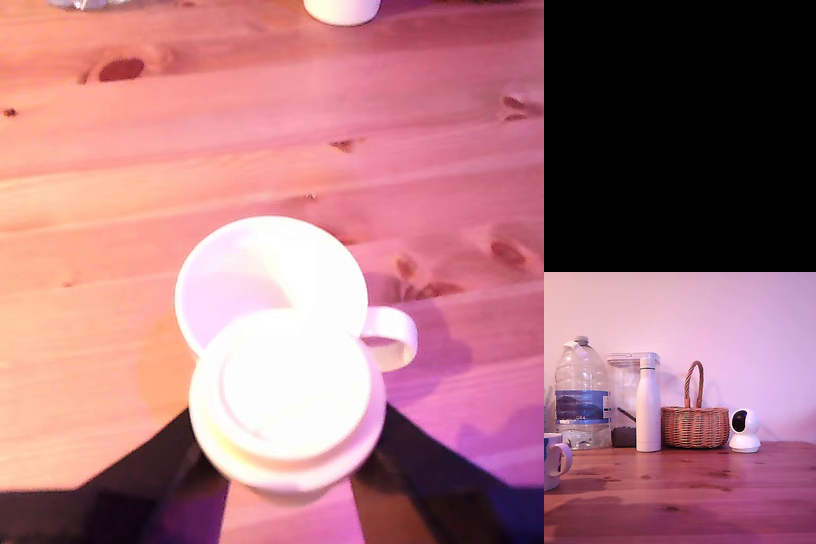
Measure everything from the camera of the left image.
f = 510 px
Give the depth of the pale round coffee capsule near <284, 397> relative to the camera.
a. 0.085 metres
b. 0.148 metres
a
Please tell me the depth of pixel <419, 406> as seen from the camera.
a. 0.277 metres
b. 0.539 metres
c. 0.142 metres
a
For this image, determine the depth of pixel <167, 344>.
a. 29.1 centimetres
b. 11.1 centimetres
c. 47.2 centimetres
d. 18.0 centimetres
a
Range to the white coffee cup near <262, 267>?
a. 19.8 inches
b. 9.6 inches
b
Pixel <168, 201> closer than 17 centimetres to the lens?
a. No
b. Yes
a
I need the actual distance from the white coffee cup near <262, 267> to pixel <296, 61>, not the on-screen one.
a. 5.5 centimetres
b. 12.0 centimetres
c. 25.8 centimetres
c
